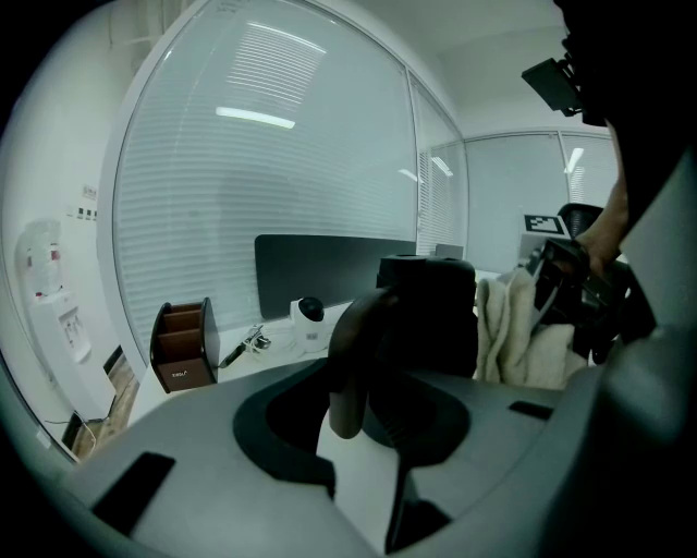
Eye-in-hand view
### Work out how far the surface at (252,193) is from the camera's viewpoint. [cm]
I'd say 39.5 cm.

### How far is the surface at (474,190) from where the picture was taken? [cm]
That's 151.3 cm.

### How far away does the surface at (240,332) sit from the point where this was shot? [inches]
Close to 15.5 in.

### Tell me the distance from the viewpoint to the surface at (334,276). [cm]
That's 57.0 cm.

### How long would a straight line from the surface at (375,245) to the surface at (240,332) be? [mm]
Estimated: 575 mm.

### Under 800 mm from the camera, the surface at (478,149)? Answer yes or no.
no

